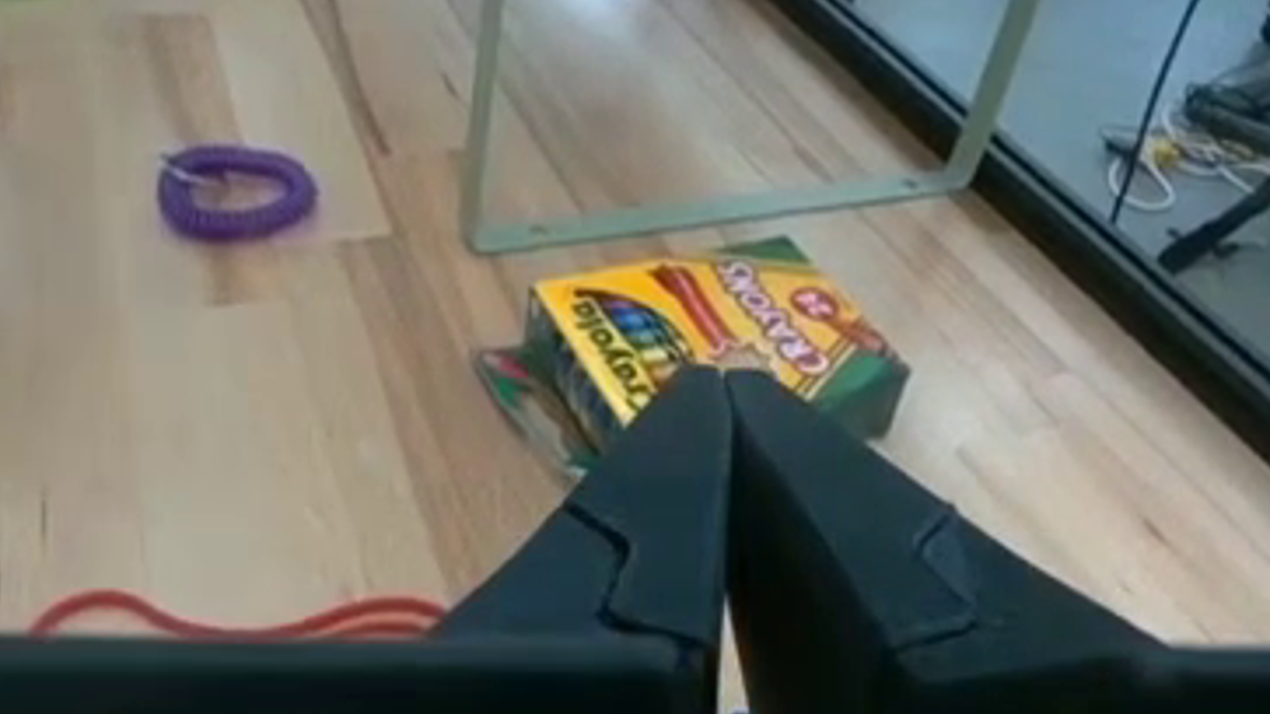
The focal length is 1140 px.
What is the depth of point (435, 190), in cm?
42.9
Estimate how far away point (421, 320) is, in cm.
36.9
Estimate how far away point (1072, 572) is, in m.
0.327
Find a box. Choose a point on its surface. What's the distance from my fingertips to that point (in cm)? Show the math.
Where the fingertips would meet: pixel (742, 410), depth ≈ 10.9 cm
Box: pixel (736, 309), depth ≈ 35.7 cm
Forward = object depth − fingertip depth = 35.7 − 10.9 = 24.8 cm
Right of the fingertips ≈ 2.2 cm
Down from the fingertips ≈ 1.0 cm
Distance = √(forward² + right² + down²) = √(24.8² + 2.2² + 1.0²) = 24.9 cm
